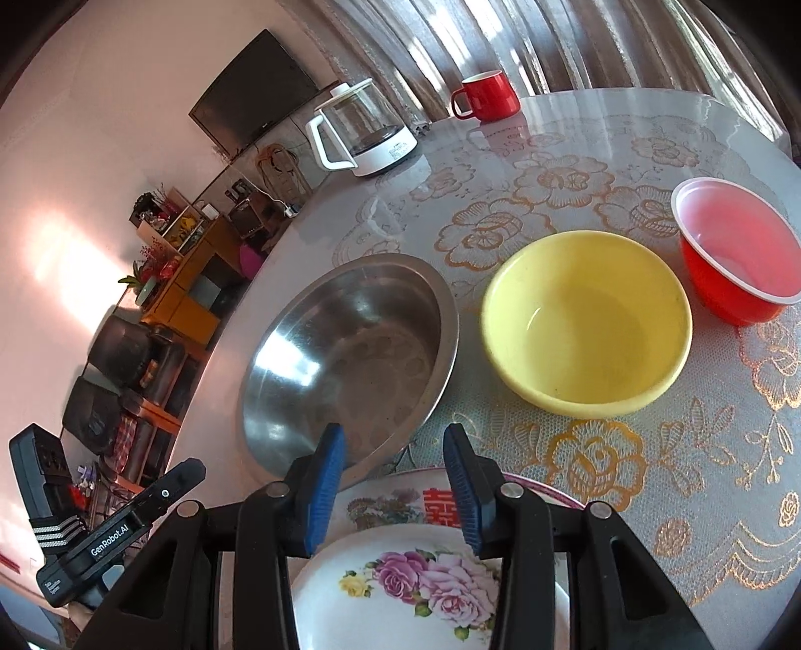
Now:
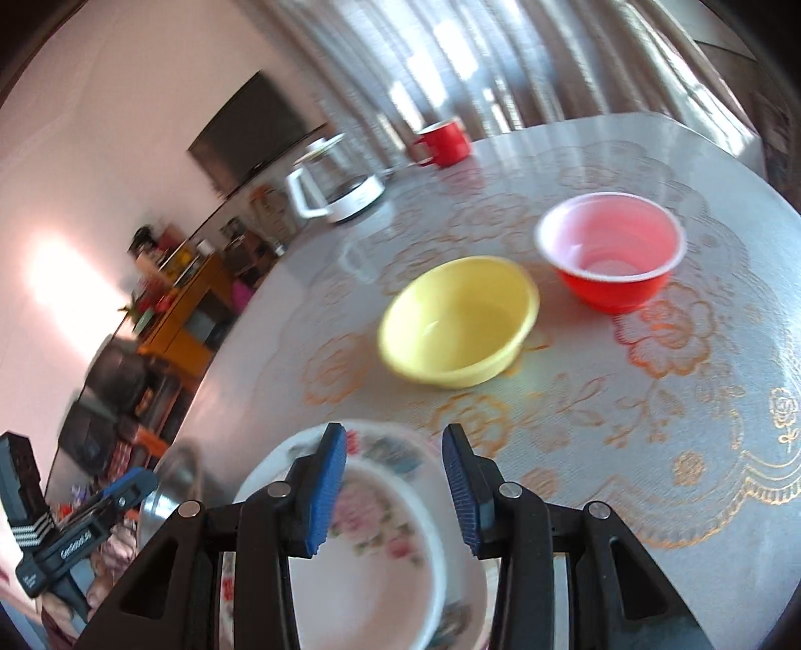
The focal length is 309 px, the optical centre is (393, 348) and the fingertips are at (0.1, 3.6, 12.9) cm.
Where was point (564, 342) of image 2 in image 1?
[693, 356]
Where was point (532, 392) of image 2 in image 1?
[667, 419]
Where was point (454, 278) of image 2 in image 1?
[564, 255]
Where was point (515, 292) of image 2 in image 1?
[646, 285]
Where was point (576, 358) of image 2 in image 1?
[707, 378]
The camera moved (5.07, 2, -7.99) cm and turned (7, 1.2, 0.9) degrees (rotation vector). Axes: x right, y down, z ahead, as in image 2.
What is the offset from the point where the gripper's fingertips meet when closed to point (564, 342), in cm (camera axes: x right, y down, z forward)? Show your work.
In image 1: (693, 356)
Lens distortion: too large to triangulate
Estimated depth ≈ 19.7 cm
Right of the camera ≈ 12.3 cm
Down from the camera ≈ -0.4 cm
From the fingertips = (right, down, depth) - fingertips = (12.3, -0.4, 19.7) - (0.1, 3.6, 12.9) = (12.2, -4.0, 6.8) cm
Between the fingers? no
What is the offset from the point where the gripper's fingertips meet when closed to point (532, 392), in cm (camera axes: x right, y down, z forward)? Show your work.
In image 1: (667, 419)
Lens distortion: too large to triangulate
Estimated depth ≈ 18.8 cm
Right of the camera ≈ 9.2 cm
Down from the camera ≈ 2.9 cm
From the fingertips = (right, down, depth) - fingertips = (9.2, 2.9, 18.8) - (0.1, 3.6, 12.9) = (9.1, -0.7, 5.9) cm
Between the fingers? no
